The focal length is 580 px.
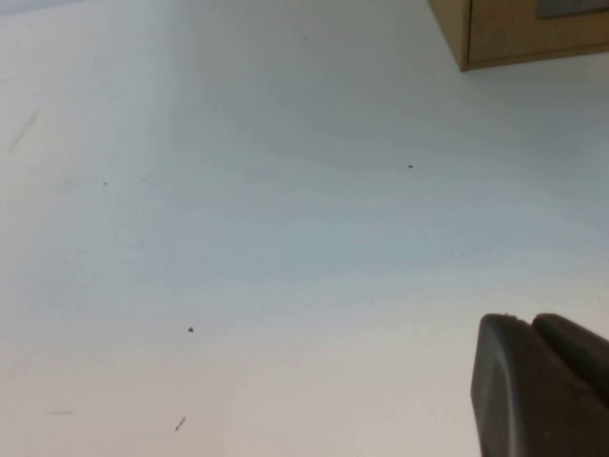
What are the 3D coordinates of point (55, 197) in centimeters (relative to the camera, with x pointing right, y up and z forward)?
(-14.4, 2.1, 33.6)

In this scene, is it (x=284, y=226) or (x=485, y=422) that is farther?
(x=284, y=226)

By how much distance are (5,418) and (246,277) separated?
121mm

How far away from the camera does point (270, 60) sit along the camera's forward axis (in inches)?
15.15

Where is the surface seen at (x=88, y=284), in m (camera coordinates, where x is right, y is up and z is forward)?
(-0.109, -0.025, 0.293)

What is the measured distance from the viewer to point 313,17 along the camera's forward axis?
0.41 metres

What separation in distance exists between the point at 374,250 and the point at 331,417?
0.270ft

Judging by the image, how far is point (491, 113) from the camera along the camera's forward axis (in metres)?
0.32

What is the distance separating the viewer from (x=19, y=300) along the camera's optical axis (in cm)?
29.3

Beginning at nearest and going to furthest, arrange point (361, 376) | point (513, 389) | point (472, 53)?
point (513, 389) → point (361, 376) → point (472, 53)

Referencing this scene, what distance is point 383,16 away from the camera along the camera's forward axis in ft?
1.30

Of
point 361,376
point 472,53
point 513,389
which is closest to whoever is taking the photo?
point 513,389

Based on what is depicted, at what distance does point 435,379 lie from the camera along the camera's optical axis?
234 millimetres

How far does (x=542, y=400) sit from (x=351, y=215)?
0.21 meters

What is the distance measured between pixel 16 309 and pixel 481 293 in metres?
0.22

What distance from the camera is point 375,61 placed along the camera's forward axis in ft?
1.20

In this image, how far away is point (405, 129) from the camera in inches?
12.74

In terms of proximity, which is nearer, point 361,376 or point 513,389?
point 513,389

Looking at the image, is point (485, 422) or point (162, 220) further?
point (162, 220)

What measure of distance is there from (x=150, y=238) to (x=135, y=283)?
2.8 centimetres

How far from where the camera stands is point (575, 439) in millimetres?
75

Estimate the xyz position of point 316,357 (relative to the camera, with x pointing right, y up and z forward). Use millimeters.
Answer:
(4, -53, 248)

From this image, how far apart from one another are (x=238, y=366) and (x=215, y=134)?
153 mm
